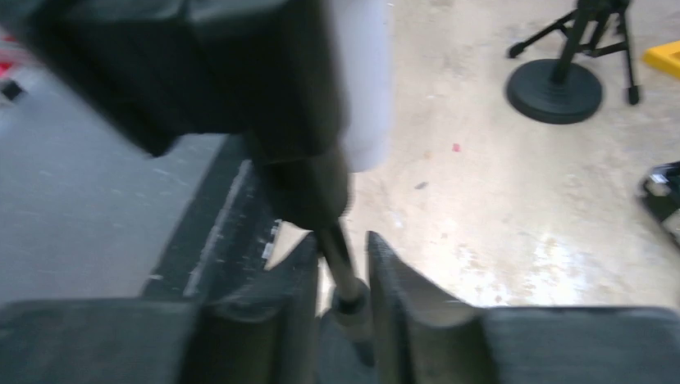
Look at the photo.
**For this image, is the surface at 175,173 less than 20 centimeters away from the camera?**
no

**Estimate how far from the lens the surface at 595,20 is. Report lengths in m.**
About 0.412 meters from the camera.

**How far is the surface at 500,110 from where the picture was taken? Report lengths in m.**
0.432 meters, roughly.

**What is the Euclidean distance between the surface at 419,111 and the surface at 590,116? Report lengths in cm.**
Just about 19.5 centimeters.

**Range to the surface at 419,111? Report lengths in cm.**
Approximately 45.1 centimeters.

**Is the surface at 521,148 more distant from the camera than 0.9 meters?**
no

